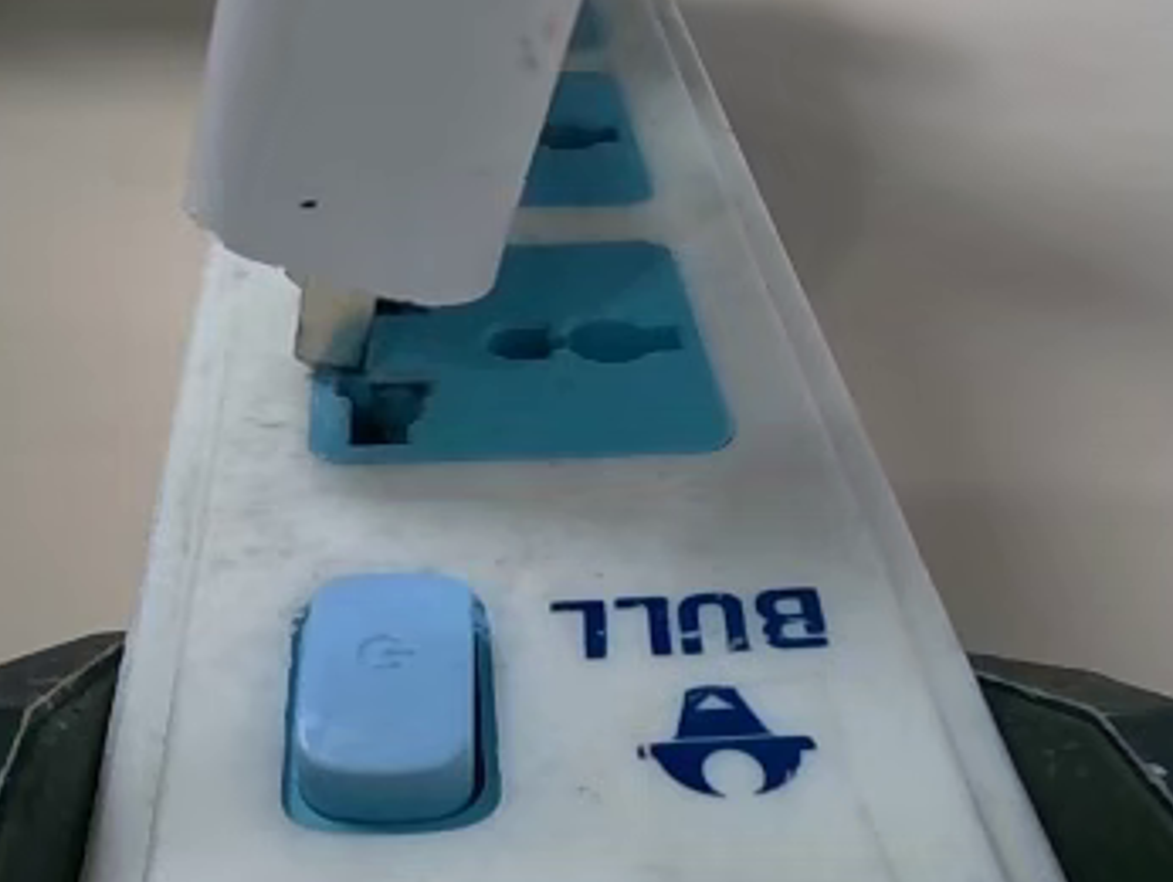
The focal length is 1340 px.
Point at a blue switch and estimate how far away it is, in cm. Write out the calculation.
Position in the image: (384, 686)
Edge pixels: (293, 700), (476, 700)
Apparent size = 476 - 293 = 183 px
Real size ~ 1.0 cm
Depth = focal length * real size / apparent size = 1340 * 1.0 / 183 = 7.3 cm
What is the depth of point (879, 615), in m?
0.082
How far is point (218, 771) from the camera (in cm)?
7.5
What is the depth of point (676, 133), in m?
0.138
